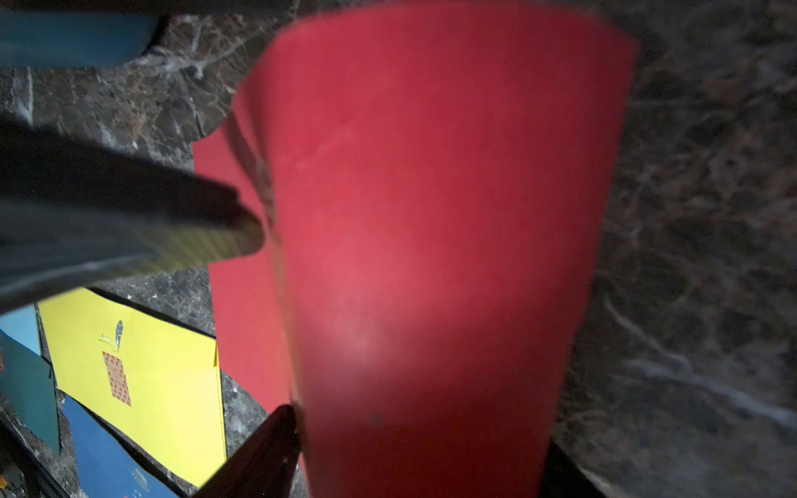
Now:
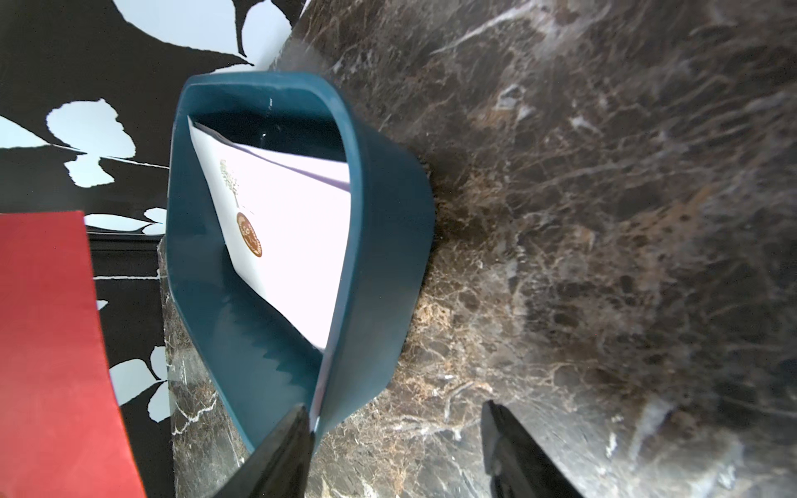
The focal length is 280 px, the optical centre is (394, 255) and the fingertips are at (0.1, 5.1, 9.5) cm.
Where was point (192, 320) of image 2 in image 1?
out of view
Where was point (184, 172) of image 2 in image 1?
out of view
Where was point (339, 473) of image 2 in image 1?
[77, 118]
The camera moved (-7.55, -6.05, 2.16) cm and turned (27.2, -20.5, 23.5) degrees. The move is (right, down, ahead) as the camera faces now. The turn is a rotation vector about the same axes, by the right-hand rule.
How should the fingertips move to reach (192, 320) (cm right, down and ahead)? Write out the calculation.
Same point in image 1: out of view, so can't triangulate
Depth ~ 21.3 cm
Right of the camera ~ -15.4 cm
Down from the camera ~ 4.6 cm
Offset = (right, down, depth) - fingertips = (-15.4, 4.6, 21.3) - (0.1, 5.1, 9.5) = (-15.5, -0.5, 11.8) cm
Would closing now pinch that exact spot? no
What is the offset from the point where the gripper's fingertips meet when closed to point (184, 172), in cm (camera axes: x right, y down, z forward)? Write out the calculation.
Same point in image 1: out of view, so can't triangulate
Depth ~ 22.2 cm
Right of the camera ~ -16.6 cm
Down from the camera ~ -6.2 cm
Offset = (right, down, depth) - fingertips = (-16.6, -6.2, 22.2) - (0.1, 5.1, 9.5) = (-16.7, -11.3, 12.7) cm
Would closing now pinch that exact spot? no
